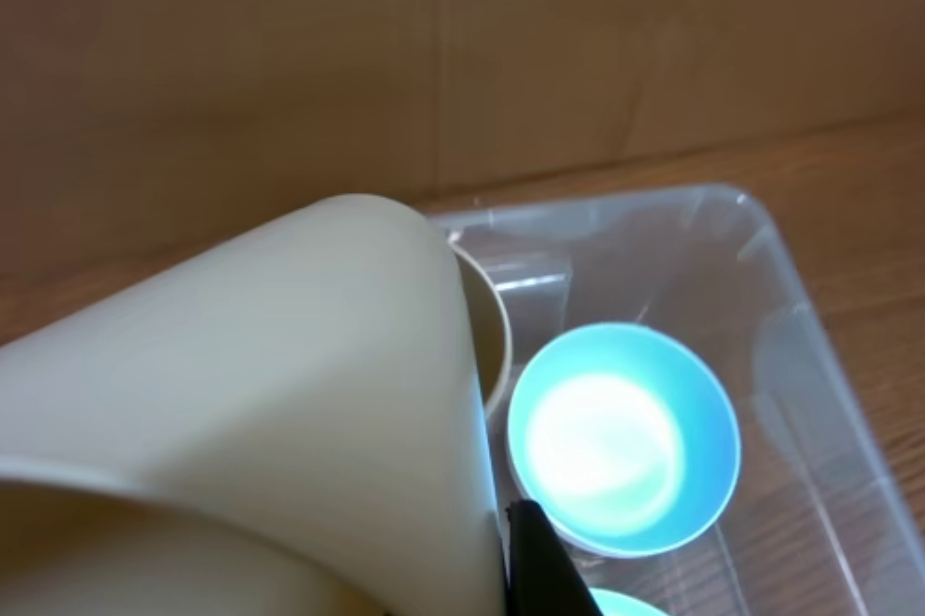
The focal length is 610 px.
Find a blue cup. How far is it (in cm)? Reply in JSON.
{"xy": [624, 455], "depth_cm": 32.5}
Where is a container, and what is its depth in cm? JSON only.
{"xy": [806, 568], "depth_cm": 35.4}
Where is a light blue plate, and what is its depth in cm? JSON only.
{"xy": [633, 611], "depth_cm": 30.0}
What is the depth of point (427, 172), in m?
0.423
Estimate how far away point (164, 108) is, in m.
0.315
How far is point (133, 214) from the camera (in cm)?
37.7
